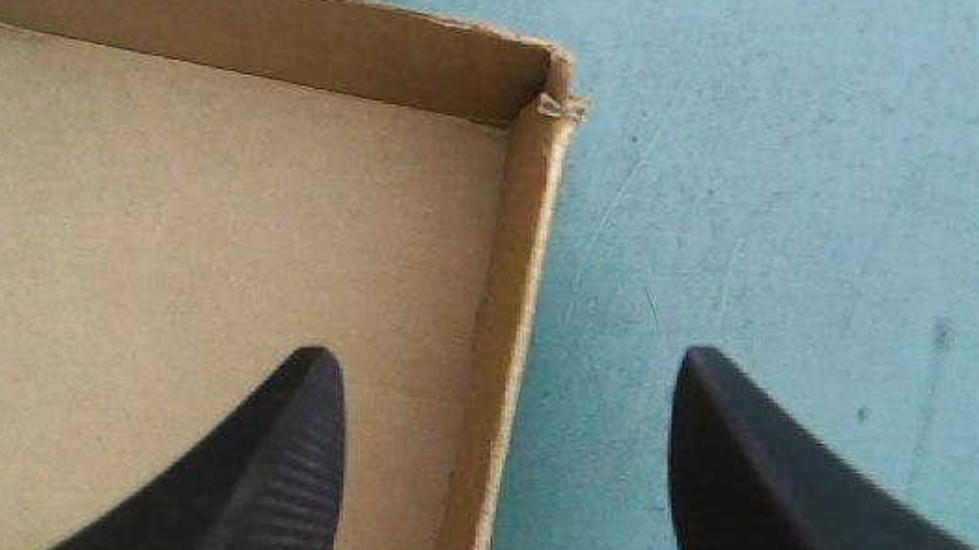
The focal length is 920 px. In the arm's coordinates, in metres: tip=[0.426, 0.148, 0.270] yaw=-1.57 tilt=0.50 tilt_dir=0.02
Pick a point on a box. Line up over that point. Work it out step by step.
Box: pixel (183, 172)
Going straight down, the gripper lands at: (500, 360)
Gap right in the image ≈ -0.106 m
Gap up in the image ≈ 0.054 m
Image right, in the arm's axes = (cos(yaw), sin(yaw)) = (cos(-1.57), sin(-1.57)) = (0.001, -1.000)
Image up, in the arm's axes = (-sin(yaw), cos(yaw)) = (1.000, 0.001)
Move = gap right × image right + gap up × image up = -0.106 × (0.001, -1.000) + 0.054 × (1.000, 0.001) = (0.054, 0.106) m
New position = tip + move = (0.426, 0.148) + (0.054, 0.106) = (0.480, 0.254) m
Distance to move = √(0.054² + 0.106²) = 0.119 m
Already lined up (within 0.02 m)? 0.119 ≥ 0.02, so no
